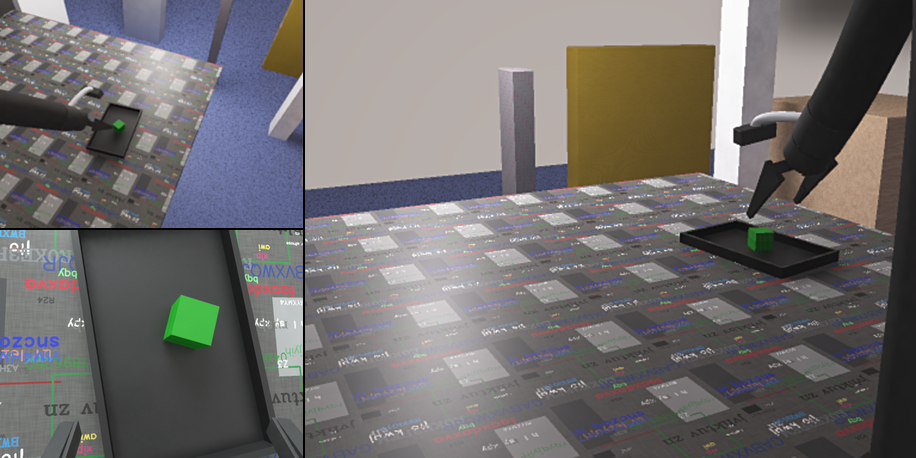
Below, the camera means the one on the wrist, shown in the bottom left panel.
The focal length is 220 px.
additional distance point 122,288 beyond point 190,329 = 2.7 centimetres.
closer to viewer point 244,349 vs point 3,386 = Point 3,386.
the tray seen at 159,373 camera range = 18.0 centimetres.
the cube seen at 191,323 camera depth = 15.7 centimetres.
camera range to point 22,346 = 17.1 centimetres.
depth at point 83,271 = 16.6 centimetres.
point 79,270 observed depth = 16.6 centimetres.
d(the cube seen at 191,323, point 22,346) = 12.8 centimetres.
